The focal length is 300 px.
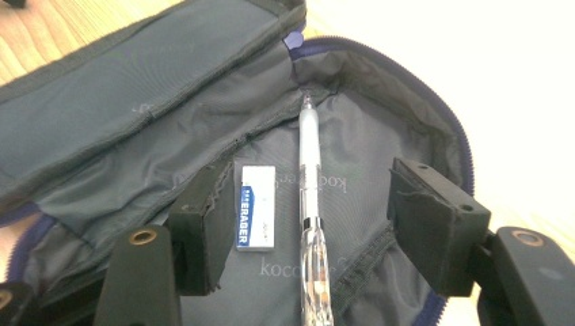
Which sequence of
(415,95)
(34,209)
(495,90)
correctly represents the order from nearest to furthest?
(34,209) < (415,95) < (495,90)

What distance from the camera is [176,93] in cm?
15.6

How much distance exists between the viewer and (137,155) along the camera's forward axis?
152 mm

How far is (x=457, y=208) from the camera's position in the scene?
0.234 feet

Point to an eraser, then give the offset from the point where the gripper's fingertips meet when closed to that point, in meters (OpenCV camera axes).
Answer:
(255,207), offset (-0.024, 0.013, 0.034)

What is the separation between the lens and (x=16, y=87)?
0.177 metres

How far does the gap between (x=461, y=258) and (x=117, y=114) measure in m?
0.160

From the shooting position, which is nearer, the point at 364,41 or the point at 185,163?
the point at 185,163

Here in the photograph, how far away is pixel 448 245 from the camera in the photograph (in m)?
0.073

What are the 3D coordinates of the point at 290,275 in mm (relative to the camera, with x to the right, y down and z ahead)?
(2, 53, 139)

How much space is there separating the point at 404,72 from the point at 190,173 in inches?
5.06

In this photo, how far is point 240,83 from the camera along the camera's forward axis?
17.2cm

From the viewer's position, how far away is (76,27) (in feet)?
0.737

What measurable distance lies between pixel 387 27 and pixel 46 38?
265 millimetres

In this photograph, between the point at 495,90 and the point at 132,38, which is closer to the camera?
the point at 132,38

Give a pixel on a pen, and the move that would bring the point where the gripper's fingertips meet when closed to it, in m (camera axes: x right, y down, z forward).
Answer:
[311,197], offset (0.003, 0.009, 0.035)

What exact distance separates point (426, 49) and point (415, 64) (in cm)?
2.1

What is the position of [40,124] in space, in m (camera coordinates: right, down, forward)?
(-0.131, -0.021, 0.155)

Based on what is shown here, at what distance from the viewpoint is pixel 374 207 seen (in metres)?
0.153
